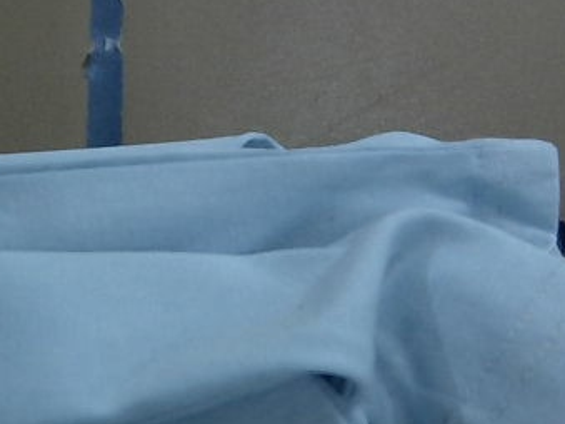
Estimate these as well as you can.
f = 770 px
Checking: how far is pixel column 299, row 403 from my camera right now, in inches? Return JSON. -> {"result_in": 7.0}
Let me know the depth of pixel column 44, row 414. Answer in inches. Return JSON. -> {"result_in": 6.4}
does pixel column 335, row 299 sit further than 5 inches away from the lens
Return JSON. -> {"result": true}
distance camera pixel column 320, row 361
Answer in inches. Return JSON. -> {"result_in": 6.7}
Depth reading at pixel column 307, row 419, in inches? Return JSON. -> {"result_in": 7.1}
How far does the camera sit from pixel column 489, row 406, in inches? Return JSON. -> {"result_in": 7.2}
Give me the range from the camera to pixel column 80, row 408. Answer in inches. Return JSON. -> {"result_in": 6.4}
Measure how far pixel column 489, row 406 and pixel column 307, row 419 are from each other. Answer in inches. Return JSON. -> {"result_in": 1.6}
